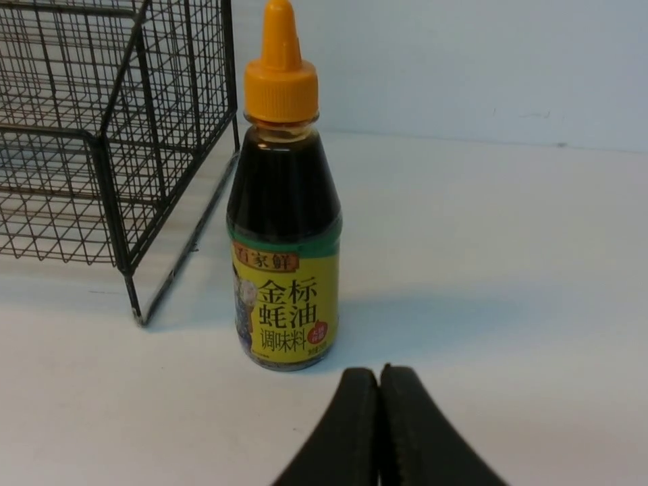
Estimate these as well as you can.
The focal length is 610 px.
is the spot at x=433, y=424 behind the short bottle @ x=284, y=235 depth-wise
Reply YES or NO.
NO
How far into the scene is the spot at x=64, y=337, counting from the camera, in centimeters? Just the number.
39.1
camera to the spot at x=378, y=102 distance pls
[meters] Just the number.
0.584
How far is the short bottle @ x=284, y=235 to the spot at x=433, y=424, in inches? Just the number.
8.6
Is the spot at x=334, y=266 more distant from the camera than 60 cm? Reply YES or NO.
NO
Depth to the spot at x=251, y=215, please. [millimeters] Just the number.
302
